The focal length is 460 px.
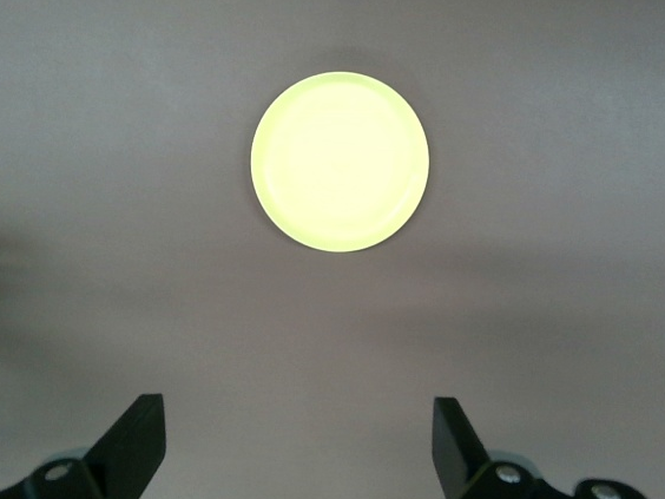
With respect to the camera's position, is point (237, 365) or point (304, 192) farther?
point (237, 365)

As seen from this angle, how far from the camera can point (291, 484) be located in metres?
0.555

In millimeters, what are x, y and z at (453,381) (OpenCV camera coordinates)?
(140, 153, 529)

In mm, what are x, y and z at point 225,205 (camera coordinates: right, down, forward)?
(-117, -48, 502)

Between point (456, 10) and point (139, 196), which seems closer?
point (456, 10)

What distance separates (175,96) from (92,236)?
182 millimetres

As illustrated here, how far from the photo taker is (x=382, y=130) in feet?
1.572

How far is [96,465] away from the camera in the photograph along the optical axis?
0.374 ft

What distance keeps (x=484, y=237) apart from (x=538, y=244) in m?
0.061

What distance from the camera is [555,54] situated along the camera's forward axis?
46.9 cm

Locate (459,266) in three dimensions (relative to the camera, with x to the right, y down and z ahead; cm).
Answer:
(14.2, 1.8, 51.0)

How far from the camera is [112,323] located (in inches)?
20.73

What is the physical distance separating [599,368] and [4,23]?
0.753 meters

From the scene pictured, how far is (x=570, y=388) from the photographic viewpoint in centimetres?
52.8

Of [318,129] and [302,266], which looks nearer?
[318,129]

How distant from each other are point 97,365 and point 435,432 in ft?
1.658

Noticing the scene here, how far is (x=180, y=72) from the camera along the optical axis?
47.7cm

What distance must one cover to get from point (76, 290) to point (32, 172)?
0.454 feet

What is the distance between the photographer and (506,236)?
50.3 cm

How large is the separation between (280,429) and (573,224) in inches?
16.15

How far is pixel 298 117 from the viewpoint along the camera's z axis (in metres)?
0.478
